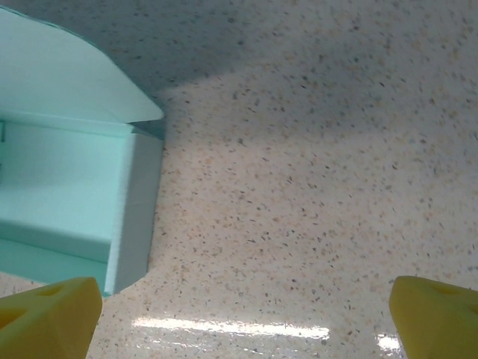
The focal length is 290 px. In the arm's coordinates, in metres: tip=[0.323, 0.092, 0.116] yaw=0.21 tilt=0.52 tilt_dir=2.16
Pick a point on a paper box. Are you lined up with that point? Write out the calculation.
Paper box: at (80, 170)
Where the gripper would land: (276, 237)
Gap right in the image ≈ -0.152 m
Gap up in the image ≈ 0.049 m
Image right, in the arm's axes = (cos(yaw), sin(yaw)) = (cos(0.21), sin(0.21)) = (0.978, 0.208)
Image up, in the arm's axes = (-sin(yaw), cos(yaw)) = (-0.208, 0.978)
Move = gap right · image right + gap up · image up = -0.152 · (0.978, 0.208) + 0.049 · (-0.208, 0.978) = (-0.159, 0.016) m
Target = tip + move = (0.323, 0.092) + (-0.159, 0.016) = (0.164, 0.108) m
Distance to move = √((-0.159)² + 0.016²) = 0.160 m
Lined up (within 0.02 m)? 0.160 ≥ 0.02, so no
